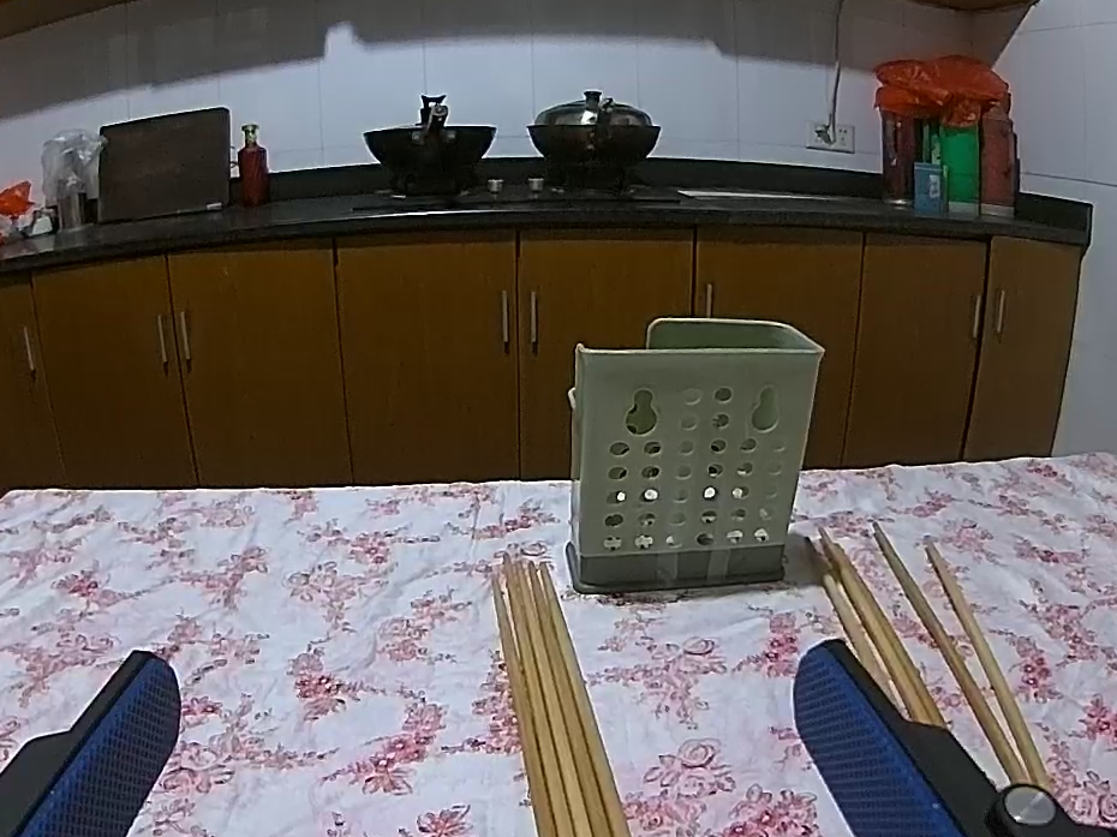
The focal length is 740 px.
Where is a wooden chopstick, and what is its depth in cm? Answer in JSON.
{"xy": [980, 709], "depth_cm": 28.6}
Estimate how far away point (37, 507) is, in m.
0.522
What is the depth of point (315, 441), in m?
1.640
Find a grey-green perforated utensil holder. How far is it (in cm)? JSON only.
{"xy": [693, 426], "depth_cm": 37.9}
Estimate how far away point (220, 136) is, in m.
1.877
